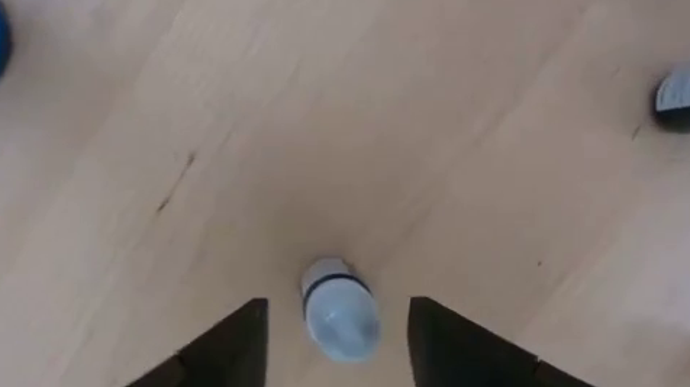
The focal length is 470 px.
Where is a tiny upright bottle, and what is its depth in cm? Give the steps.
Location: (339, 308)
Opposite edges: (303, 309), (377, 309)
Size in pixels = 377 - 303 = 74 px
Actual size ≈ 1.7 cm
Distance = focal length · actual size / size in pixels = 470 · 1.7 / 74 = 10.8 cm
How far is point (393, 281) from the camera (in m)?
0.142
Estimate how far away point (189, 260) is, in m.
0.139
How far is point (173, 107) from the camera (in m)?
0.132
